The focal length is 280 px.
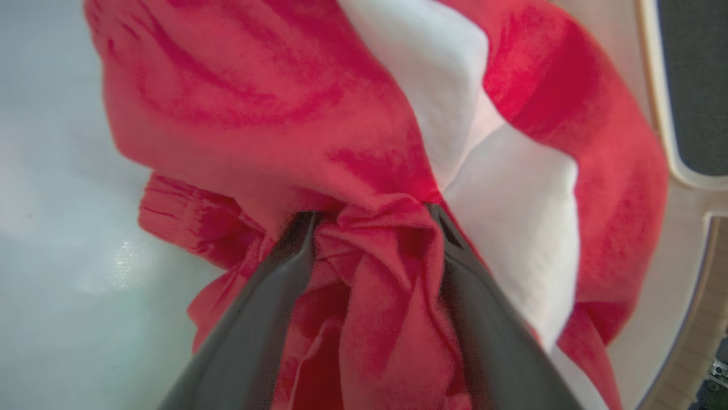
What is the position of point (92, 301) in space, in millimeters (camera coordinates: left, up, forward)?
(105, -41, 100)

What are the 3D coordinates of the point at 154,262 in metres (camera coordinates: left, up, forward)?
(0.085, -0.027, 0.109)

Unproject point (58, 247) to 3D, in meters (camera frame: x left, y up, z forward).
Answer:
(0.115, -0.020, 0.096)

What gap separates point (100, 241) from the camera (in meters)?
0.102

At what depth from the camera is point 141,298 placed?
0.107 meters

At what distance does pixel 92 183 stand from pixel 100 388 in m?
0.078

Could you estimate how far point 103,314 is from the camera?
0.101 meters

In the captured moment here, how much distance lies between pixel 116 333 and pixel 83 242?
0.037 m

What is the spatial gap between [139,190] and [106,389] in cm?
7.7

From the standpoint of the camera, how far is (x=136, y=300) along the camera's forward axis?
0.348 ft

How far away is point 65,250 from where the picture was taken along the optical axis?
9.7 cm

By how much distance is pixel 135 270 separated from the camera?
0.107 meters

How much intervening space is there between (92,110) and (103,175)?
2.4 cm

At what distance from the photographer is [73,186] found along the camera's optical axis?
3.76 inches

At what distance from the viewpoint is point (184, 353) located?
11.1cm

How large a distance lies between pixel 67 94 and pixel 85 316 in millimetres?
81

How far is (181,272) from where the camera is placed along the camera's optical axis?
0.369 ft

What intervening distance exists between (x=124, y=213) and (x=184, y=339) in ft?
0.186
